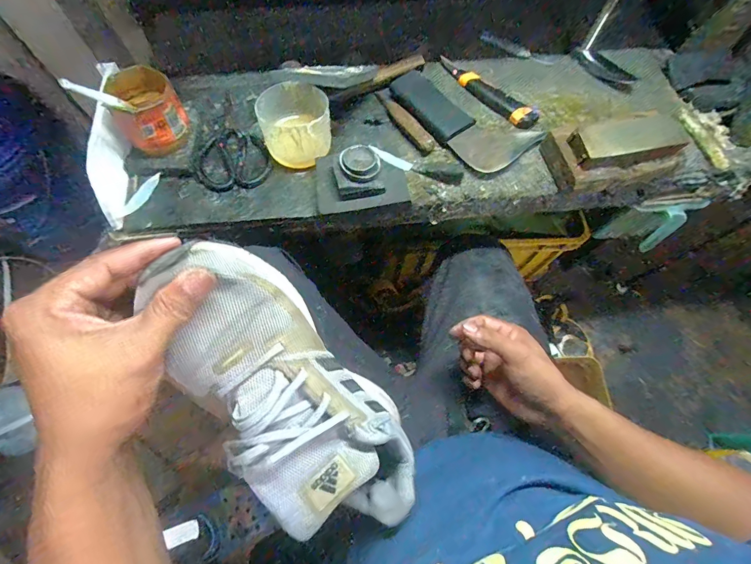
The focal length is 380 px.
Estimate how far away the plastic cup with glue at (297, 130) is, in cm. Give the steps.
Opposite edges: (293, 81), (293, 169)
Actual size across the view ≈ 11.9 cm
Apparent size = 169 − 81 = 88 px
Depth = focal length × actual size ÷ apparent size = 380 × 11.9 ÷ 88 = 51.4 cm
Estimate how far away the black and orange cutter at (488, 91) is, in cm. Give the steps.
Opposite edges: (439, 61), (537, 121)
Actual size across the view ≈ 17.4 cm
Apparent size = √((537 − 439)² + (121 − 61)²) = 115 px
Depth = focal length × actual size ÷ apparent size = 380 × 17.4 ÷ 115 = 57.5 cm
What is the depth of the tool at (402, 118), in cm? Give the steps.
Opposite edges: (376, 92), (432, 151)
Actual size across the view ≈ 12.0 cm
Apparent size = √((432 − 376)² + (151 − 92)²) = 81 px
Depth = focal length × actual size ÷ apparent size = 380 × 12.0 ÷ 81 = 56.3 cm
